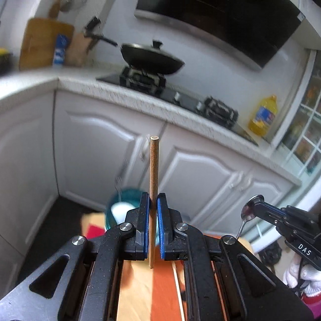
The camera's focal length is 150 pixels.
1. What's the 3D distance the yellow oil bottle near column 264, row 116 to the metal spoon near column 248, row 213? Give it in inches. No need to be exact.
About 40 inches.
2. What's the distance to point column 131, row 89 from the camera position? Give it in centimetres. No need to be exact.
About 51 centimetres.
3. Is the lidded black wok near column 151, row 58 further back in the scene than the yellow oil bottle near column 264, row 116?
No.
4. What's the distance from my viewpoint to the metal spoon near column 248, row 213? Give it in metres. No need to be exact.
About 0.17 metres.
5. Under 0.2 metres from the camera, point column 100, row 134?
No.
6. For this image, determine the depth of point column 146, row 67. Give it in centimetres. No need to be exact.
About 58 centimetres.
